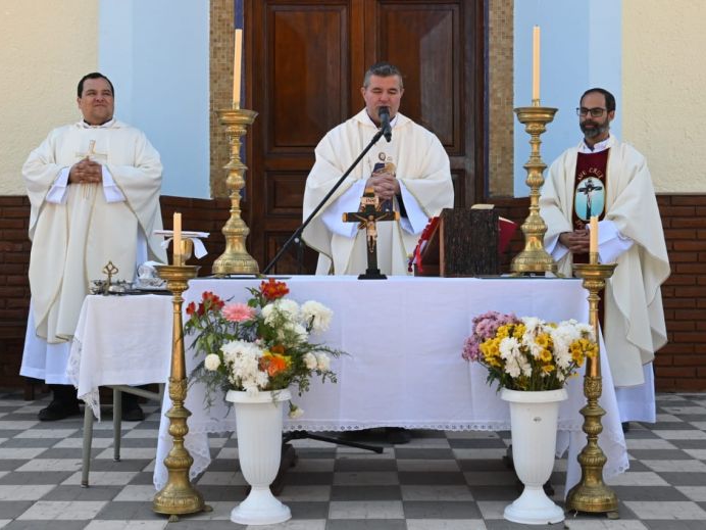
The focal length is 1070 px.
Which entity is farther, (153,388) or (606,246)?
(153,388)

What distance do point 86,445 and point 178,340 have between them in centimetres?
97

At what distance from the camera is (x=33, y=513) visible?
464 cm

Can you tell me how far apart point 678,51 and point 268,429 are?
5.09 meters

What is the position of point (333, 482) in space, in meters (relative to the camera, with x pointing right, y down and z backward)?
(-0.10, 1.06, -5.22)

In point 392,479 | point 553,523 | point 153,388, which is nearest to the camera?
point 553,523

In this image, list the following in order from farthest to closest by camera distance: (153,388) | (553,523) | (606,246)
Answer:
(153,388) > (606,246) > (553,523)

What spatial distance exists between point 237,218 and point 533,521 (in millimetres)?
1946

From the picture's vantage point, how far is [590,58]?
7808 millimetres

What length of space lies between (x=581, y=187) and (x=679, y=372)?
6.75 feet

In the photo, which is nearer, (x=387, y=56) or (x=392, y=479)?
(x=392, y=479)

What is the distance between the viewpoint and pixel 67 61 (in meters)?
8.28

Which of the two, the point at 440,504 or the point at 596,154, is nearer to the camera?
the point at 440,504

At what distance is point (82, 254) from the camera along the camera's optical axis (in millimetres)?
7370

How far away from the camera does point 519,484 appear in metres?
5.11

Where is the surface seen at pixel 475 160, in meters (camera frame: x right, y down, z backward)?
(0.98, -0.83, -8.49)

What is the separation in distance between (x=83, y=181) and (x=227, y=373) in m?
3.28

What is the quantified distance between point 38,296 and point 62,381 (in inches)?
26.5

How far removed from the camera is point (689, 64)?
806cm

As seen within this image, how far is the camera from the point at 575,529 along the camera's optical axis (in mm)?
4363

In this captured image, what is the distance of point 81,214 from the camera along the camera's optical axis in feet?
24.2

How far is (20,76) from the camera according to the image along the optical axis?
8298mm

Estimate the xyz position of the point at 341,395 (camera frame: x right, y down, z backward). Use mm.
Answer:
(-53, 586, -4794)
